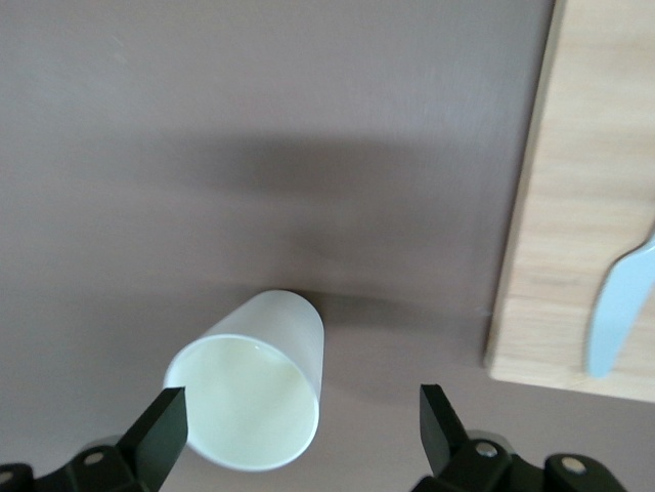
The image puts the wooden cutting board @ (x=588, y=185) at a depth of 201 millimetres.
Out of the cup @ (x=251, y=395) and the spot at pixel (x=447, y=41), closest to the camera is the spot at pixel (x=447, y=41).
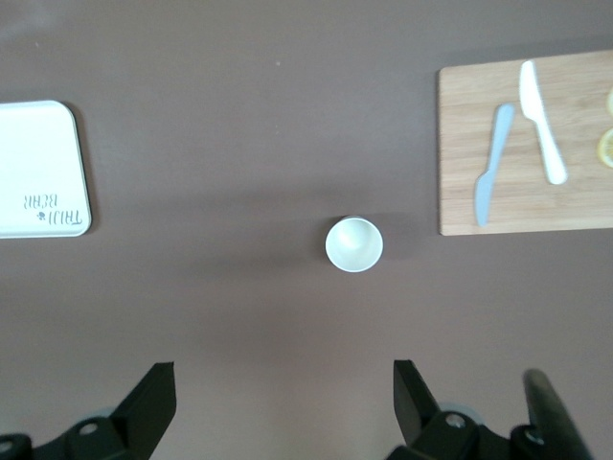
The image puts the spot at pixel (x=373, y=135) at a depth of 550 millimetres.
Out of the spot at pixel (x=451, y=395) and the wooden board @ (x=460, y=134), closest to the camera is the wooden board @ (x=460, y=134).
